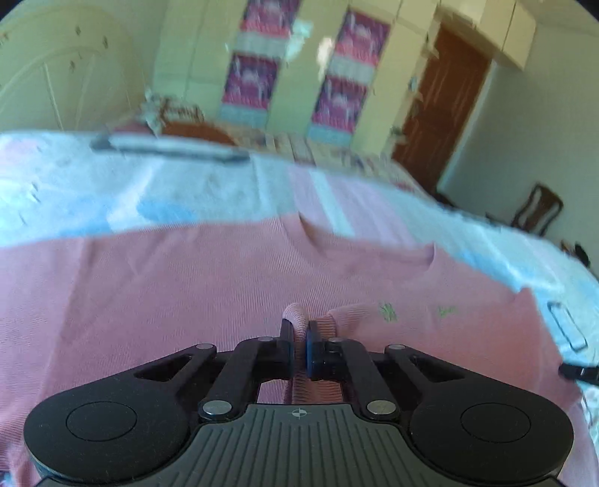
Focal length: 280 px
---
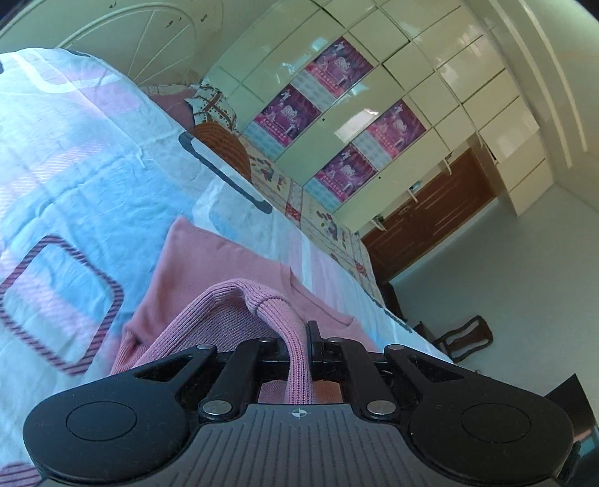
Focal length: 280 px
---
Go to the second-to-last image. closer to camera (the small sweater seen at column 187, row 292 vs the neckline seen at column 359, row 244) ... The small sweater.
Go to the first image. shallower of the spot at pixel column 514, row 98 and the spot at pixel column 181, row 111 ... The spot at pixel column 181, row 111.
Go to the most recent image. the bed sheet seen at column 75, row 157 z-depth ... 236 millimetres.
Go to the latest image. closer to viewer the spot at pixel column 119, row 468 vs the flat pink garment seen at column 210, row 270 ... The spot at pixel column 119, row 468.
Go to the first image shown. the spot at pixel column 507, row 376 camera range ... 186 millimetres.
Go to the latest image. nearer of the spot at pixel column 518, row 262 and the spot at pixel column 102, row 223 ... The spot at pixel column 102, row 223.
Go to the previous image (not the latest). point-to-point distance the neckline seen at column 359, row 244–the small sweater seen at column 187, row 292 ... 174 millimetres.
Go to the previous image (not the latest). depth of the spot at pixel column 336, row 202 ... 343 millimetres.
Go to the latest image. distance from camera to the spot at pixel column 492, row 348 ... 2166 millimetres.
